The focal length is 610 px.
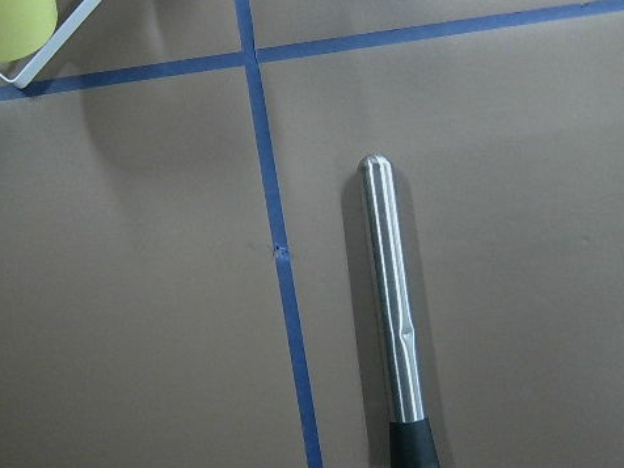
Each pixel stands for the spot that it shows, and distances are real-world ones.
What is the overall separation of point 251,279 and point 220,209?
51 mm

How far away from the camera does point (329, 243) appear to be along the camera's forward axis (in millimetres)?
409

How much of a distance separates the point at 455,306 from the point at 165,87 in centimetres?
24.4

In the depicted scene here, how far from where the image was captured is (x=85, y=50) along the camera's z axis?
41.0 cm

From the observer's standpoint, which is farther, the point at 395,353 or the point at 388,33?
the point at 388,33

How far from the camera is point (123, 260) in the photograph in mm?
402

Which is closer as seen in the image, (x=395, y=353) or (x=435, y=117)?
(x=395, y=353)

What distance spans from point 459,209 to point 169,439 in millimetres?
246

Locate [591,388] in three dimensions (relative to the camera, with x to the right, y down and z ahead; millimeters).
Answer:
(189, 104, 410)

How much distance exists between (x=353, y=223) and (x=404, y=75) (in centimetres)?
10.8

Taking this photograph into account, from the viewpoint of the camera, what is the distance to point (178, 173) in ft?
1.34

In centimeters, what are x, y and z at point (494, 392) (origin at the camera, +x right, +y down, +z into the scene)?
(12.2, 10.6, 40.7)

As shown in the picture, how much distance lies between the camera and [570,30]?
0.43m

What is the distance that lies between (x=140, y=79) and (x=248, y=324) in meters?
0.18

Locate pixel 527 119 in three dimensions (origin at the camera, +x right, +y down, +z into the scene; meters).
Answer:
(0.148, -0.078, 0.421)

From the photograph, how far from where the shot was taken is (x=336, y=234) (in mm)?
410

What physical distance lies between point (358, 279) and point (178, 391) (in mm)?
139

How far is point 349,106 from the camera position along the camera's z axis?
416mm

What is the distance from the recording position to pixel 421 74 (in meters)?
0.42

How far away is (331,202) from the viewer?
1.348ft
